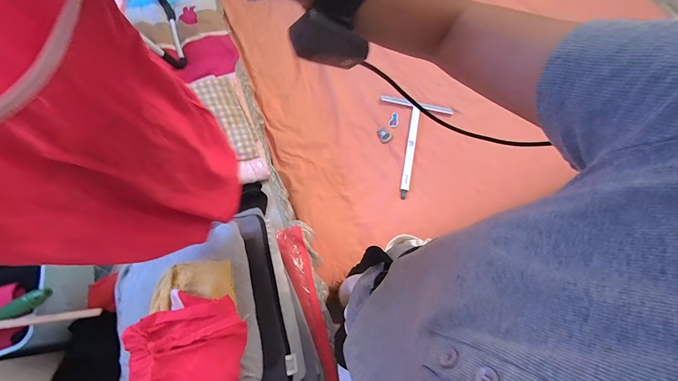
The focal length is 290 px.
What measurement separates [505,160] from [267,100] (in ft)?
2.802

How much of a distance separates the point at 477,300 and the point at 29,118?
1.133 ft

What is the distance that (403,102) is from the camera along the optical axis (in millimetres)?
1094

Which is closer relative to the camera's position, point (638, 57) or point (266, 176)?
point (638, 57)

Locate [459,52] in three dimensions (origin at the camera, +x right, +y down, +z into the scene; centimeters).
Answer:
(12.2, -14.0, 30.0)

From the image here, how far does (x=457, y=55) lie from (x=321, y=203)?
0.686 m

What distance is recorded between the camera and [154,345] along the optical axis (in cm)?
44.4

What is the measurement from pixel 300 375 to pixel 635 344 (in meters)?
0.554

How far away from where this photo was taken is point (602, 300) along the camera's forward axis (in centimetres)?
14.9

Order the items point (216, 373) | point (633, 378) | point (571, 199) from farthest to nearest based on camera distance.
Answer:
1. point (216, 373)
2. point (571, 199)
3. point (633, 378)

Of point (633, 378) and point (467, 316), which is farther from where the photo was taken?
point (467, 316)

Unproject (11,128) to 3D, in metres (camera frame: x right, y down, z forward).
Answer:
(-0.229, -0.043, 0.206)

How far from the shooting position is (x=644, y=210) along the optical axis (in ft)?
0.489

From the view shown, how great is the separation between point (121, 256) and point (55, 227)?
89 mm

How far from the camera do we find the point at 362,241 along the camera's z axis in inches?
34.96

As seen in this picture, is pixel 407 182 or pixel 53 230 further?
pixel 407 182

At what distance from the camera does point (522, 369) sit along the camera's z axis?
0.162 metres

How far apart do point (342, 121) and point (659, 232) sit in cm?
102.4

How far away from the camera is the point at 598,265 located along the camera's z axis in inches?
6.24

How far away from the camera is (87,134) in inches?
10.35

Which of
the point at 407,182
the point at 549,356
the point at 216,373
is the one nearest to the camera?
the point at 549,356

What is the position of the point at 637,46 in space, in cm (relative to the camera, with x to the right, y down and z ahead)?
(17.5, -8.4, 17.2)

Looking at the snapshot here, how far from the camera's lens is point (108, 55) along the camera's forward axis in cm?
24.6
